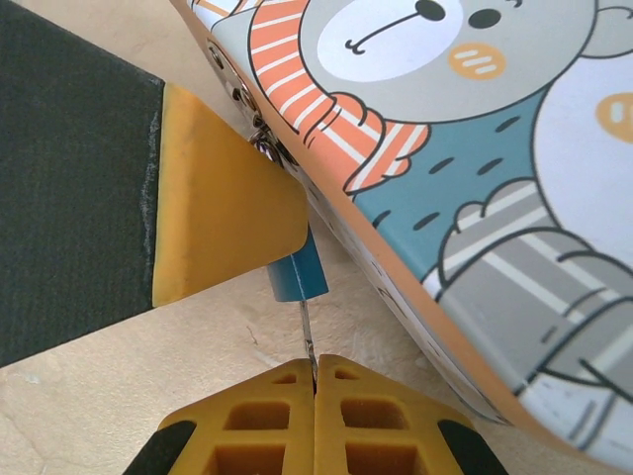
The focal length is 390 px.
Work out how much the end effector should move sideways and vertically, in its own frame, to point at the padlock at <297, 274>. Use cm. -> The gripper should go 0.5cm to the left and 2.4cm up.
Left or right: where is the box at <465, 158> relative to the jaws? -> It's right for the box at <465, 158>.
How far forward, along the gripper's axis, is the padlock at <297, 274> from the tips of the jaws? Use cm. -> 0.7cm from the fingertips.
